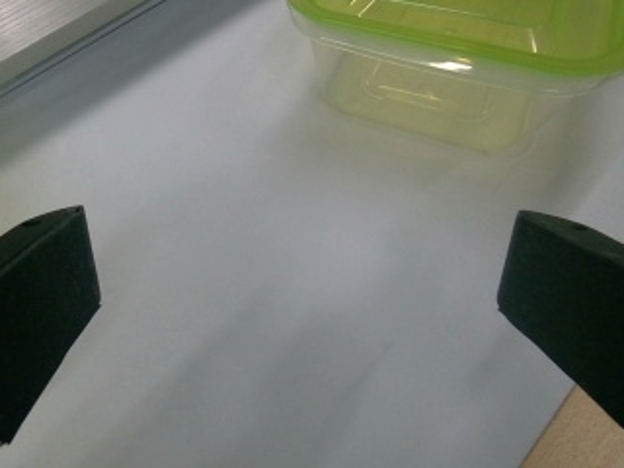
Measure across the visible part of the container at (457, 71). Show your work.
Actual size ≈ 11.2 cm
Edge pixels: (320, 76), (615, 76)
Apparent size = 615 - 320 = 295 px
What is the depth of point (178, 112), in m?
0.190
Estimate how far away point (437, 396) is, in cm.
12.4
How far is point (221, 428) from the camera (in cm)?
12.4
